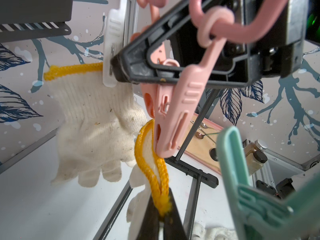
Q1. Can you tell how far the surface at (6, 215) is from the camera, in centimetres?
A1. 29.6 cm.

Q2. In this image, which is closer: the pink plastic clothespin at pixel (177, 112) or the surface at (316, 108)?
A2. The pink plastic clothespin at pixel (177, 112).

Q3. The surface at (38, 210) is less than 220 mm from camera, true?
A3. No.

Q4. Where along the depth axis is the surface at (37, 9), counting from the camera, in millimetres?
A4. 187 mm.

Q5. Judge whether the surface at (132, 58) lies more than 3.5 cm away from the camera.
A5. Yes.

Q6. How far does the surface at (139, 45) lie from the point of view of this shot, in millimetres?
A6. 69 mm.

